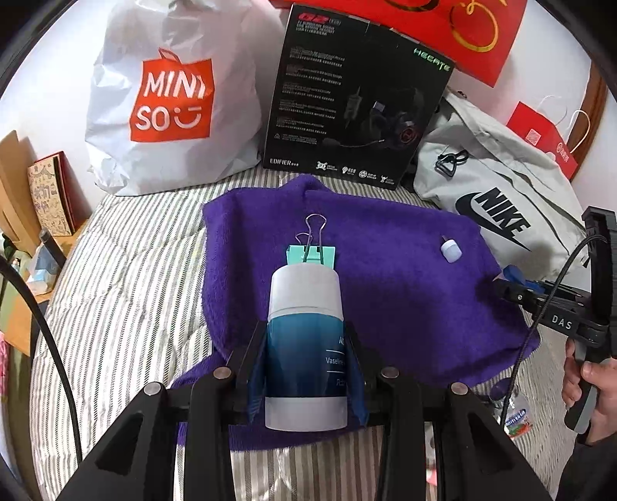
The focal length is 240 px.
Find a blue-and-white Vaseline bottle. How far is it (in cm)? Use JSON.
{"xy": [305, 362], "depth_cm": 8.5}
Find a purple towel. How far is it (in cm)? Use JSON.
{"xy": [434, 317], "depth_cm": 21.0}
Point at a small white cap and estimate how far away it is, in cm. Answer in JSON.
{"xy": [450, 249], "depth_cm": 25.4}
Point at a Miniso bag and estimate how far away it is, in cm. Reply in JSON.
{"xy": [174, 117], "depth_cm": 15.8}
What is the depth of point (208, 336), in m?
0.168
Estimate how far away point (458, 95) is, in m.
0.230
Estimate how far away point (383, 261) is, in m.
0.239
